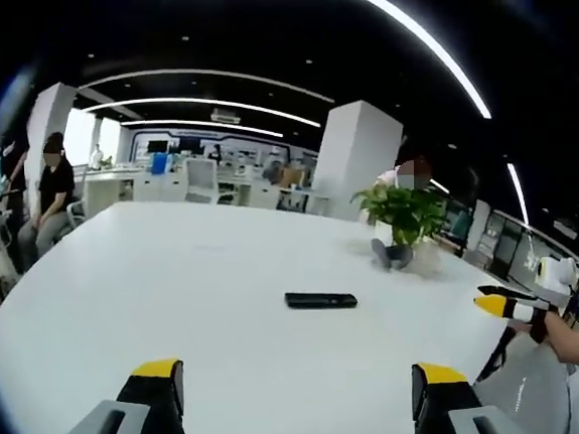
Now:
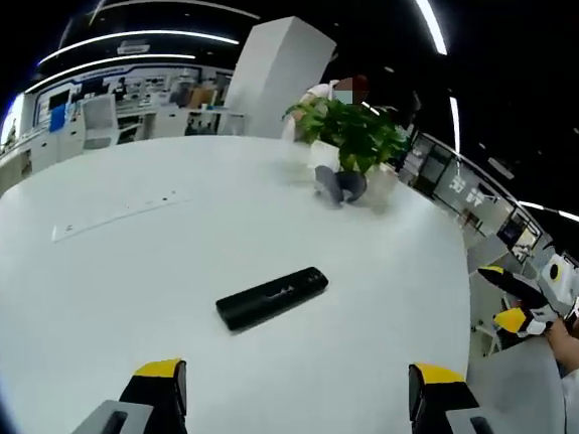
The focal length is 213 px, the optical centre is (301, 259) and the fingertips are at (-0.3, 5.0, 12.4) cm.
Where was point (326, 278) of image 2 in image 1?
[357, 302]
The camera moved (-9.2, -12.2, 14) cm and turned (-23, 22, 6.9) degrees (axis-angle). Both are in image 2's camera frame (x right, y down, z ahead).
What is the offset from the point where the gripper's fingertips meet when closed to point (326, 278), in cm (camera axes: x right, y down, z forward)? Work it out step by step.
Match in image 1: (357, 302)
Lens distortion: small
With the camera's turn undone = (357, 302) rotated by (23, -22, -6.9) degrees = (272, 213)
Shift in y = 213 - 278 = -65 px
Pixels from centre = 213 - 259 = -46 px
Depth = (focal length * move down - pixels from centre * move ahead) / shift = (213 * (-12.2) - (-46) * 14) / (-65) = (-2598.6 - (-644)) / (-65) = -1954.6 / (-65) = 30.1 cm
Right of the camera = (x - centre x) * depth / focal length = (326 - 301) * 30.1 / 213 = 3.5 cm
Down from the camera = (y - centre y) * depth / focal length = (278 - 259) * 30.1 / 213 = 2.7 cm
From the fingertips = (right, down, depth) - fingertips = (3.5, 2.7, 30.1) - (-0.3, 5.0, 12.4) = (3.8, -2.3, 17.7) cm
Between the fingers? no
